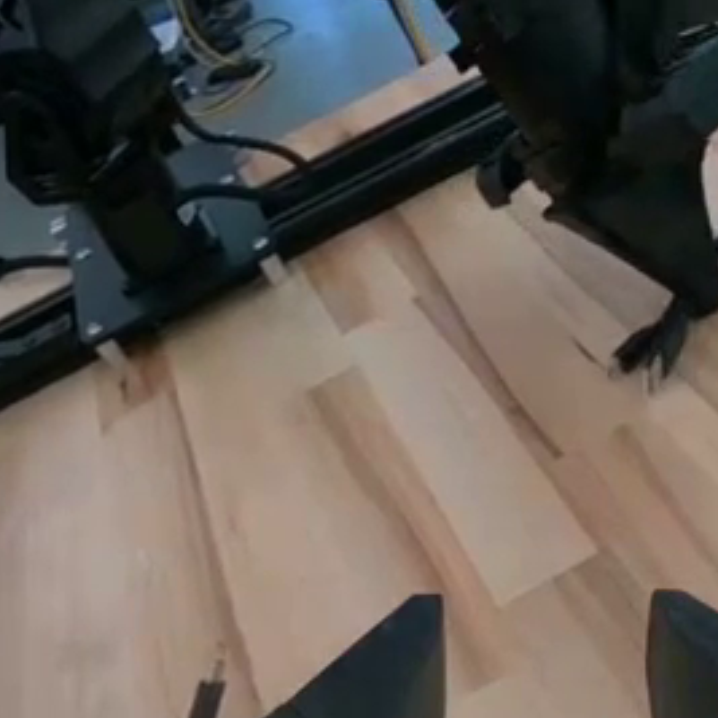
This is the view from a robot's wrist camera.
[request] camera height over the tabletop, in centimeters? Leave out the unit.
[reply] 25.3
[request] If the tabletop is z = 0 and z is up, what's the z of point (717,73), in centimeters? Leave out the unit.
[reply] 11.7
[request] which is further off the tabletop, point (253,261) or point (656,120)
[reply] point (656,120)
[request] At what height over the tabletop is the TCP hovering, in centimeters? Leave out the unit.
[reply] 16.1
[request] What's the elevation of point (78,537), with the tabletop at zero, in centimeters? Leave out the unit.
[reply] 0.0
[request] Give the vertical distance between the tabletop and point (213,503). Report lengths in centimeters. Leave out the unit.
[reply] 0.0
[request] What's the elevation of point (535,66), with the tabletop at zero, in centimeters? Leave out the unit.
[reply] 12.0
